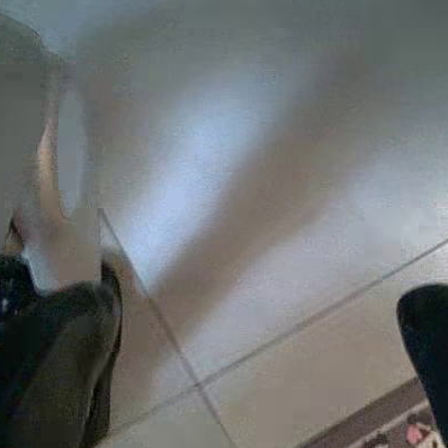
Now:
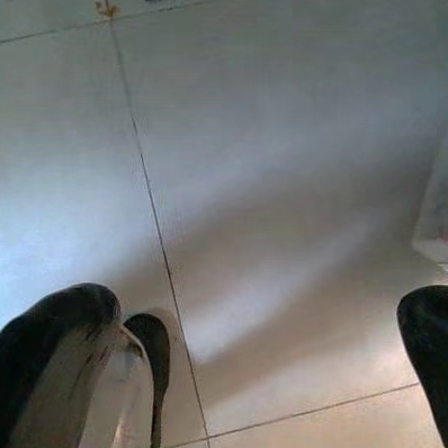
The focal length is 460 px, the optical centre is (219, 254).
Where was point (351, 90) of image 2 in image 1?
out of view
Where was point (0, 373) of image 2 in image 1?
on the gripper
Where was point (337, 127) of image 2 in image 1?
out of view
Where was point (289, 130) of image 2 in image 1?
out of view
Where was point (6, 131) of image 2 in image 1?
out of view
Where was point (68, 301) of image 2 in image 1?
on the gripper
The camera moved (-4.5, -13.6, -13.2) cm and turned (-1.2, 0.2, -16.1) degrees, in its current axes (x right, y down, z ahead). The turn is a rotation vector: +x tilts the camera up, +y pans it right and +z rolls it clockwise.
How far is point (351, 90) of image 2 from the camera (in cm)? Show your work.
Match in image 1: out of view, so can't triangulate
Estimated depth ≈ 61.2 cm
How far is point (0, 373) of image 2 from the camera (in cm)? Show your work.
Match in image 1: it moves with the camera, so can't triangulate
Estimated depth ≈ 6.5 cm
